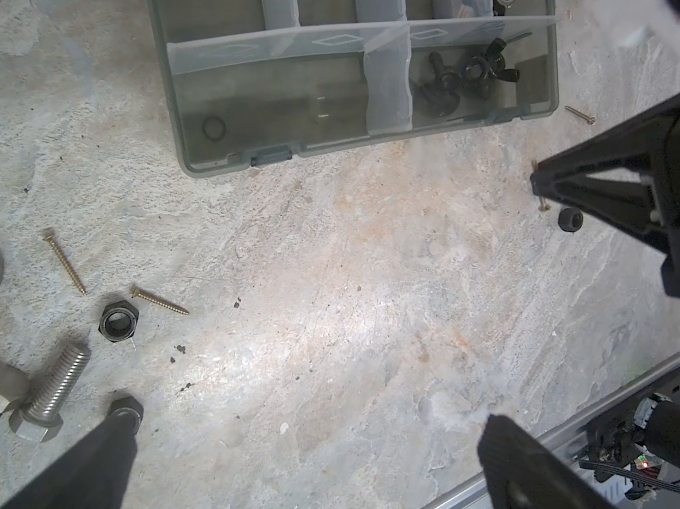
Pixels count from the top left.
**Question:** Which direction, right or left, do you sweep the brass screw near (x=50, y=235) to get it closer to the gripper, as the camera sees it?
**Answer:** right

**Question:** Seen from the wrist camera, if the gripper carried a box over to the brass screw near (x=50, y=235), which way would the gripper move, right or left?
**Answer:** left

